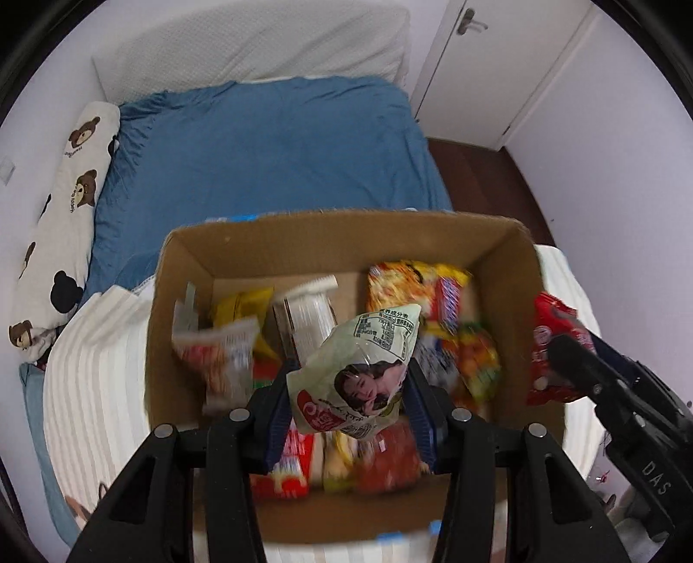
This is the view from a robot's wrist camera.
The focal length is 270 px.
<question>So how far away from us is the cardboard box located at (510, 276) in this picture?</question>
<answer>22.8 cm.</answer>
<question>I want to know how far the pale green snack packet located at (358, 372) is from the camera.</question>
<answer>8.9 cm.</answer>
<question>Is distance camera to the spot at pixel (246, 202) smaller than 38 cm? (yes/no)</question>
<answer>No.</answer>
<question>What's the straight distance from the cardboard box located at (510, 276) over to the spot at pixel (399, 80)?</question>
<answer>136.0 cm.</answer>
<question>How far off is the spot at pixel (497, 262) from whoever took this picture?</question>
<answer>24.4 cm.</answer>
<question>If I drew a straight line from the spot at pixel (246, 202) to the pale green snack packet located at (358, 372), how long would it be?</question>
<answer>70.7 cm.</answer>
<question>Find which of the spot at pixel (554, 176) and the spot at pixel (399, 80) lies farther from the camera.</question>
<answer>The spot at pixel (554, 176).</answer>
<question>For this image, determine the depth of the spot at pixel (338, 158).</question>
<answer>75.7 cm.</answer>
